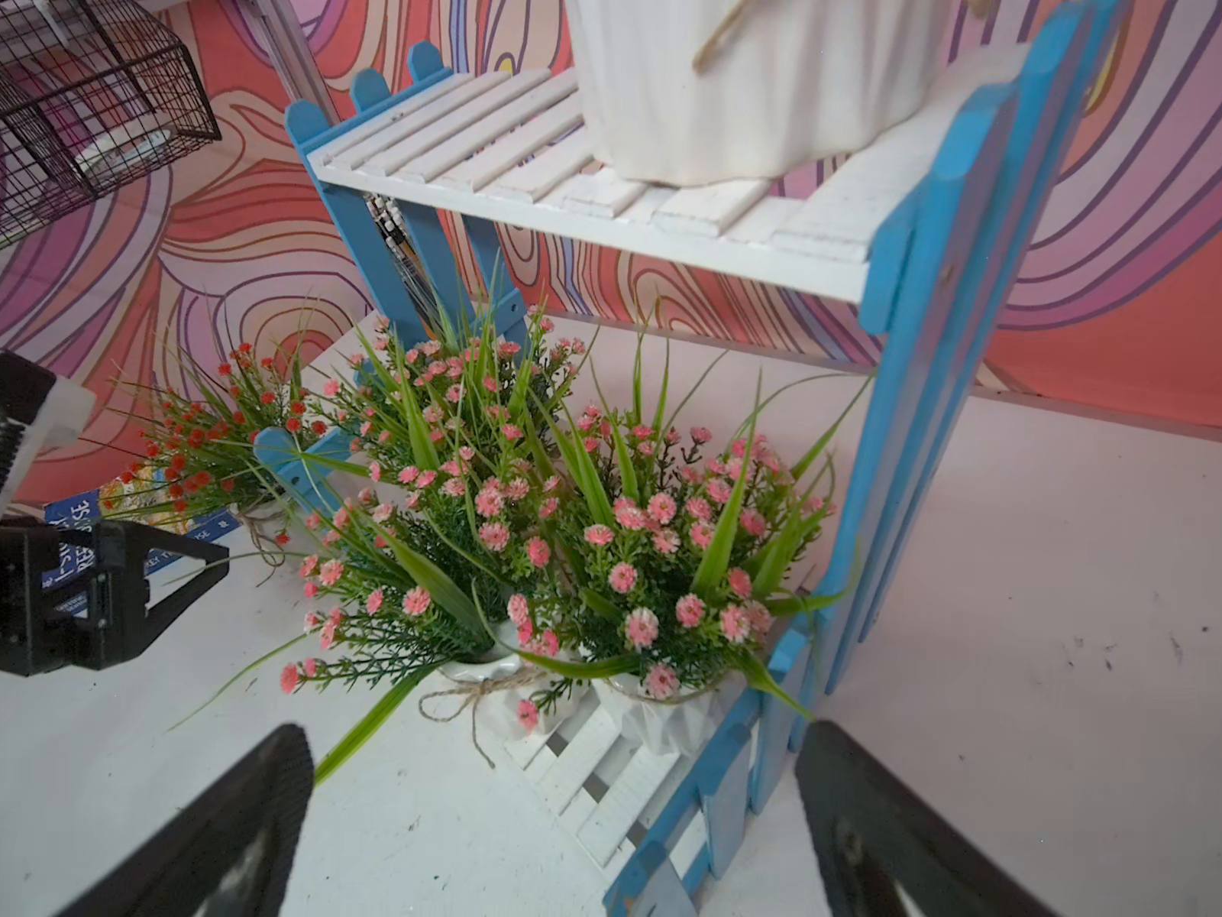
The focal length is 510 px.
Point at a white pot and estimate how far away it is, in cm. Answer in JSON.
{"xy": [821, 71], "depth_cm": 10.8}
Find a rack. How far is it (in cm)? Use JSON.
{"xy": [907, 240], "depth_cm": 9.1}
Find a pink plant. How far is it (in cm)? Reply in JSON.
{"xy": [642, 625], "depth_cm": 17.1}
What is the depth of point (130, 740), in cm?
39.7
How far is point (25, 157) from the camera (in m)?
0.472
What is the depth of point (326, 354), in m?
0.721
